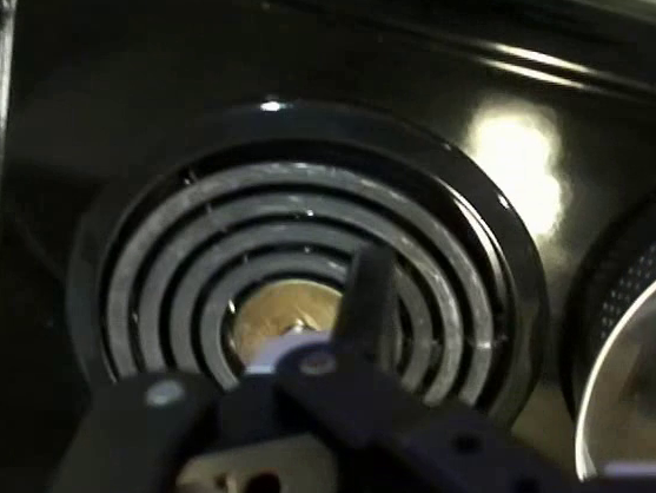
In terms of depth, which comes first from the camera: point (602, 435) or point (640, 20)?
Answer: Point (640, 20).
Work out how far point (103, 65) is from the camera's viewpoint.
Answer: 316 mm.
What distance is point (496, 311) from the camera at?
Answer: 331 mm.
